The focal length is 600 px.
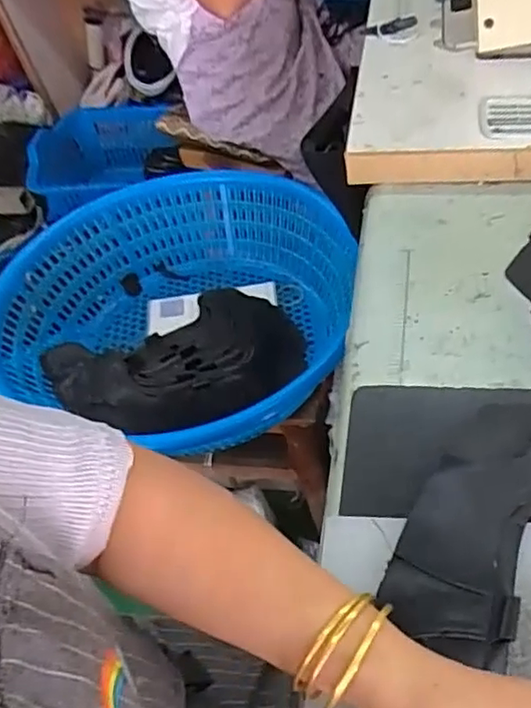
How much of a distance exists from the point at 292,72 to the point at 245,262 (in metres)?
0.344

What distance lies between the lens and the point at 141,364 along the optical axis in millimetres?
924

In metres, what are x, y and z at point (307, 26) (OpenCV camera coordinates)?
(0.091, -0.595, 1.195)

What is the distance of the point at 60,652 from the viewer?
0.209 metres

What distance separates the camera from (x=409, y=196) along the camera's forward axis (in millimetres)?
658

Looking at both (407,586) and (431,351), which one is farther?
(431,351)

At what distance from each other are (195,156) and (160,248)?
302mm

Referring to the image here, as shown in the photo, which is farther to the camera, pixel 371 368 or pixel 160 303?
pixel 160 303

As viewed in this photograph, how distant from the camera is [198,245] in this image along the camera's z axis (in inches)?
42.82

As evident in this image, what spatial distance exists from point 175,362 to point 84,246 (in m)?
0.301

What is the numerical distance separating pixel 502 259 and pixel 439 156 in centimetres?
14.9

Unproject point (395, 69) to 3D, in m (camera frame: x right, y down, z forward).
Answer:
(0.170, -0.353, 0.789)

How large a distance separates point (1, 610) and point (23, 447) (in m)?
0.085

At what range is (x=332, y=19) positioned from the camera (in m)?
1.165

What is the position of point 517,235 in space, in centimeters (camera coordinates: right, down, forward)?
(25.4, -11.7, 58.6)

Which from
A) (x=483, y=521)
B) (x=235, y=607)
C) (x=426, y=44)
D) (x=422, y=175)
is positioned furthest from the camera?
(x=426, y=44)

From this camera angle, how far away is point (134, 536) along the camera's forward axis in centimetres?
31.8

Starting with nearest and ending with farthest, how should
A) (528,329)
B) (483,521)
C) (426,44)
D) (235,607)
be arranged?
1. (235,607)
2. (483,521)
3. (528,329)
4. (426,44)

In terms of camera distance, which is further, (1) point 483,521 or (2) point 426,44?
(2) point 426,44

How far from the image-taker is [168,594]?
0.316 m

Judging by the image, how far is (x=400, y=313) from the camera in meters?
0.538

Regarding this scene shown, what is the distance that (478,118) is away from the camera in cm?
68.9

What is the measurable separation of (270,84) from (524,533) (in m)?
1.008
